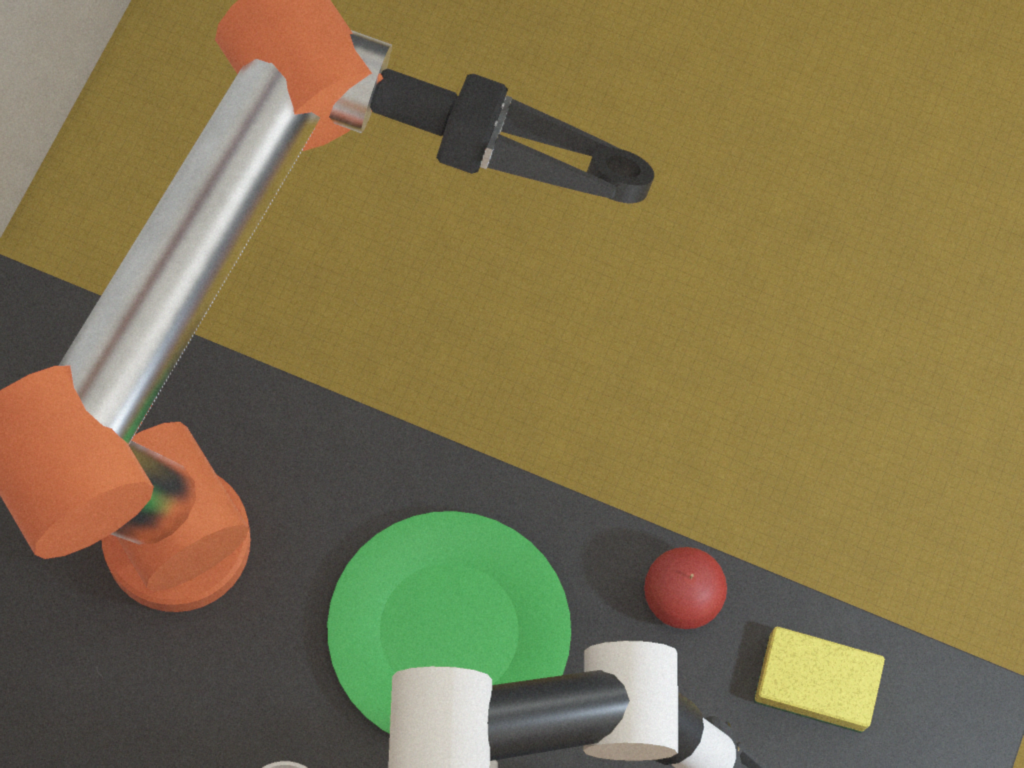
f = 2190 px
(1) The plate at 445,607 or the point at 587,105: which one is farther away from the camera?
Solution: the point at 587,105
(2) What's the z-distance of the sponge at 819,679 from the camera?
Solution: about 2.05m
(3) What's the camera's distance to the point at 226,121?
Solution: about 1.84m
(4) whether the point at 397,748 is farther from the viewer than the point at 37,34
Solution: nope
(5) Would the point at 243,508 be farther from the viewpoint than the point at 838,593?
Solution: nope
(6) Give me the range from the camera to the point at 506,446.
Solution: about 2.98m
(7) From the sponge at 819,679, how far is the point at 226,121?
Solution: about 0.75m
(8) how far is it the point at 838,593 to the plate at 445,607
Solution: about 1.00m
